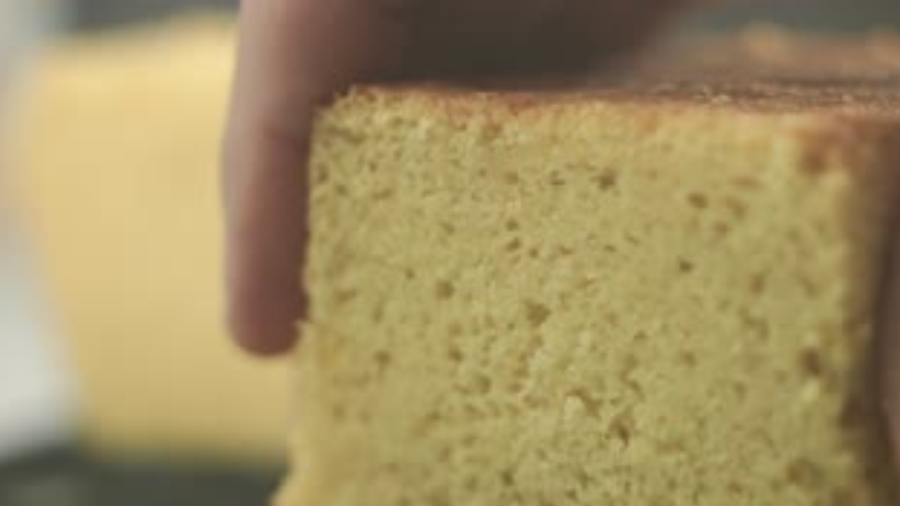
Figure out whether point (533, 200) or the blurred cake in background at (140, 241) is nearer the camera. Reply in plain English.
Of point (533, 200) and the blurred cake in background at (140, 241), the one nearer the lens is point (533, 200).
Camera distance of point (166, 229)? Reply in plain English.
The picture puts point (166, 229) at a depth of 17.0 in.
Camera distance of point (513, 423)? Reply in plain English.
In this image, the depth of point (513, 423) is roughly 11.8 in.
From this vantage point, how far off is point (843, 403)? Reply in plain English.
The distance between the camera and point (843, 403) comes out to 10.8 in.
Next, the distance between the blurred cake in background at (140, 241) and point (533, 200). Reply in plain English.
Straight-line distance, the blurred cake in background at (140, 241) to point (533, 200): 6.1 in.
